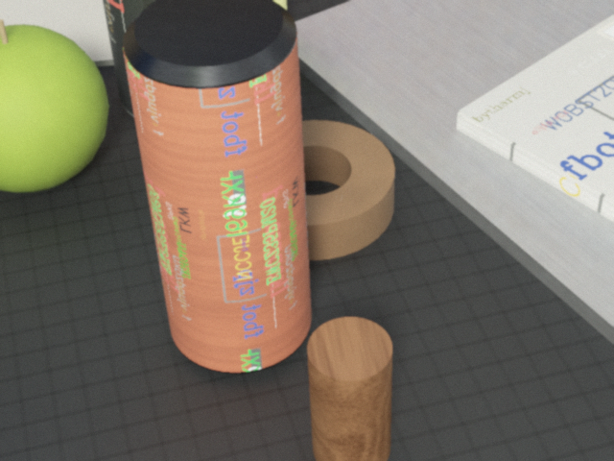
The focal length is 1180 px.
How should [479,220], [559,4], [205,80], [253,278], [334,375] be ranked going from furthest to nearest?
1. [559,4]
2. [479,220]
3. [253,278]
4. [334,375]
5. [205,80]

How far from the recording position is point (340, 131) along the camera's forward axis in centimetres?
50.0

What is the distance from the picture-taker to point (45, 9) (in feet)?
2.004

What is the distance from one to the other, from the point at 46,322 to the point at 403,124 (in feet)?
0.586

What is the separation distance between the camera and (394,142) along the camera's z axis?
0.514m

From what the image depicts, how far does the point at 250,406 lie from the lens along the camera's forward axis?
16.39 inches

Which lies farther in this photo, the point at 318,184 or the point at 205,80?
the point at 318,184

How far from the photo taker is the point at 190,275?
393mm

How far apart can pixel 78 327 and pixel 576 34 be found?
0.281 m

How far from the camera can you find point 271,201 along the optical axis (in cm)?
37.4

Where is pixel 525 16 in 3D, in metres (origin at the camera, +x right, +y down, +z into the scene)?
(0.108, -0.105, 0.580)

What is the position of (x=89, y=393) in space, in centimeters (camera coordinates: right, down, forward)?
(-7.8, 5.9, 42.4)

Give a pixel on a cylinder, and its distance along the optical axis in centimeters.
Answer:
(350, 390), 36.1 centimeters

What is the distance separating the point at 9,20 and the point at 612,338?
349 mm

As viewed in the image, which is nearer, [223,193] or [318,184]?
[223,193]

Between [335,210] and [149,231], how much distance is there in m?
0.080

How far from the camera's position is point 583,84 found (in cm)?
52.1

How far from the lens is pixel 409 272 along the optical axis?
18.23 inches
